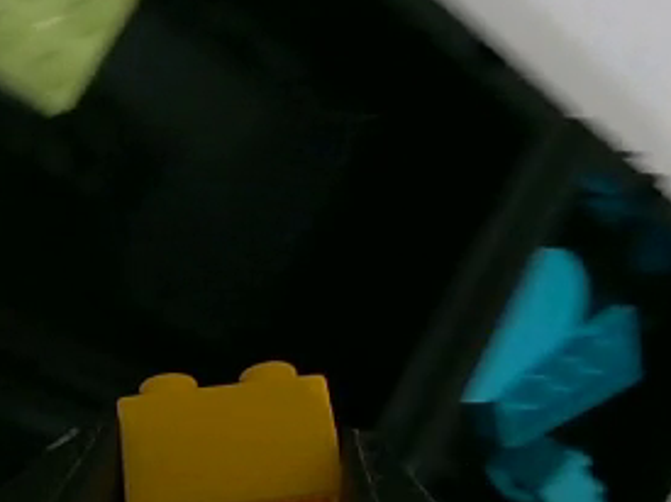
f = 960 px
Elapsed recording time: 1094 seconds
**Give an estimate of the distance between the point at column 3, row 135 and the point at column 486, row 74. Use cm.**
roughly 12.8 cm

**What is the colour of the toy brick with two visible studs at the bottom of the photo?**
Yellow-orange

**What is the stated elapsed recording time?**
The elapsed recording time is 1094 seconds.

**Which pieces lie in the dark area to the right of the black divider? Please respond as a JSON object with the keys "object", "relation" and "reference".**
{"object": "blue pieces", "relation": "to the right of", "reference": "black divider"}

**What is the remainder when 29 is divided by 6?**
Five

**What's the camera depth reading for the yellow brick @ column 228, row 471? Use cm.**
roughly 13.5 cm

**What is the Euclidean distance between the point at column 98, row 174 and the yellow brick @ column 228, row 471? Use cm.**
roughly 15.8 cm

**what depth is the point at column 15, row 308 at
Use cm.**
roughly 26.6 cm

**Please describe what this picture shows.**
The picture shows a yellow-orange toy brick at the bottom edge, with several blue pieces to the right of a black divider, a yellow-green piece at the upper left, and a pale surface at the upper right.

